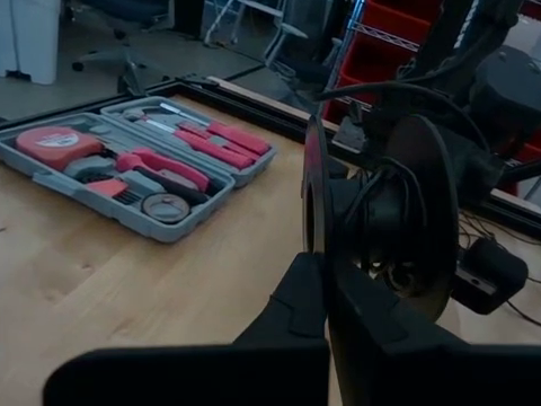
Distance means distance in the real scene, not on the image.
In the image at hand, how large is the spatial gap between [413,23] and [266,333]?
1.768m

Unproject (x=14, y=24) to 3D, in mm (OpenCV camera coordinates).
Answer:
(-1400, -979, 2090)

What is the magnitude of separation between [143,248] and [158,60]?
10.205ft

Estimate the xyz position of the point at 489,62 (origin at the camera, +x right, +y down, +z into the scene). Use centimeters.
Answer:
(16.7, -10.7, 26.7)

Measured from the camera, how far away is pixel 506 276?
241 millimetres

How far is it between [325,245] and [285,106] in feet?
2.172

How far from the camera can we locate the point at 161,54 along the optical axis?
3.248 m

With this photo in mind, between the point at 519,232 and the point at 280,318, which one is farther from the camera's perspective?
the point at 519,232

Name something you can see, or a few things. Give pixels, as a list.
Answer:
- puck (410, 214)

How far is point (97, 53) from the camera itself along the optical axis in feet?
9.806

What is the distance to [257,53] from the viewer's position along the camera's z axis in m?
4.028

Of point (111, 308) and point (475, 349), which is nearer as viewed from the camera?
point (475, 349)

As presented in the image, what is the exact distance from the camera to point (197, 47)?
12.488 ft

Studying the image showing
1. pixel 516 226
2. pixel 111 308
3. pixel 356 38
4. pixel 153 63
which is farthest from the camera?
pixel 153 63

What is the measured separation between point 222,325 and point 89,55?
3.157 metres

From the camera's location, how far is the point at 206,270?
31.7cm

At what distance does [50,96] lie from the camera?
222.3 cm

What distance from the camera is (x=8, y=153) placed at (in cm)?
34.2
